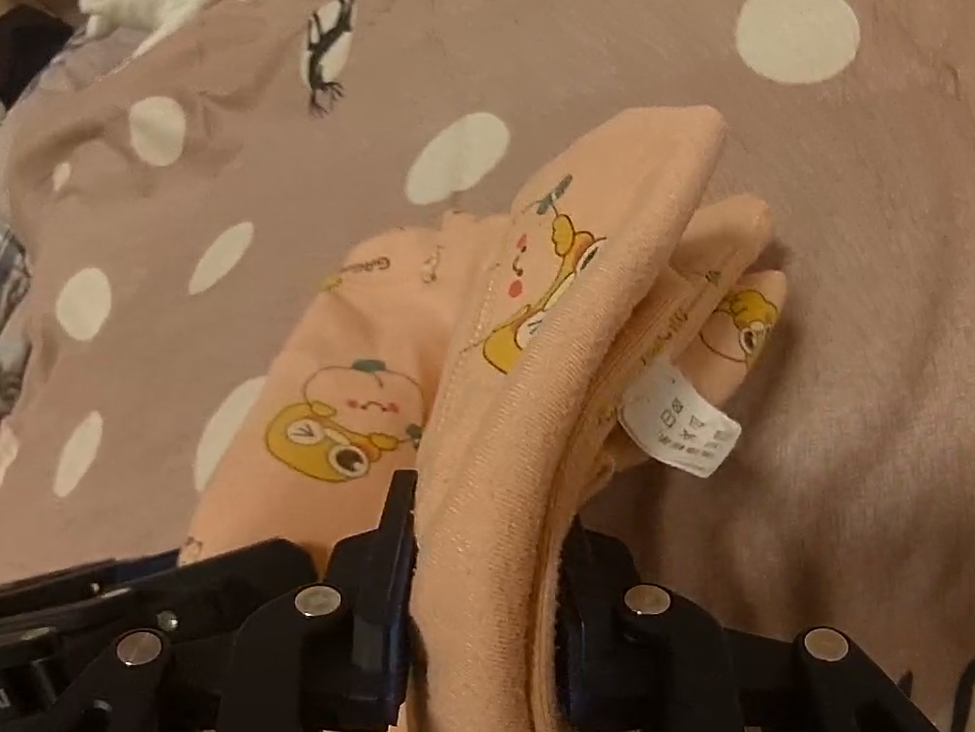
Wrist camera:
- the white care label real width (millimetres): 16
